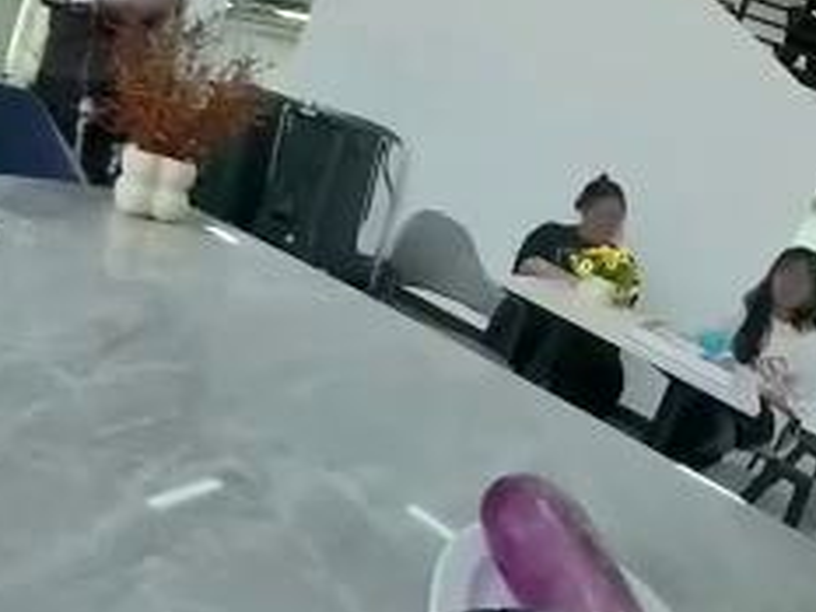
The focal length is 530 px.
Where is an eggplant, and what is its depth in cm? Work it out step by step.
Pixel: (544, 543)
Edges: (509, 590), (599, 536)
Span in the image = √((599 − 509)² + (590 − 536)²) = 105 px
True span ≈ 4.6 cm
Distance = focal length × true span / span in the image = 530 × 4.6 / 105 = 23.2 cm
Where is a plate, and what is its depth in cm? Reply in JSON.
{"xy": [467, 582], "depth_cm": 23.4}
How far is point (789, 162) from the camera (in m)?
2.50
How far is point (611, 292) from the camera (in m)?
1.55
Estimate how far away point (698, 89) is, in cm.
259.9
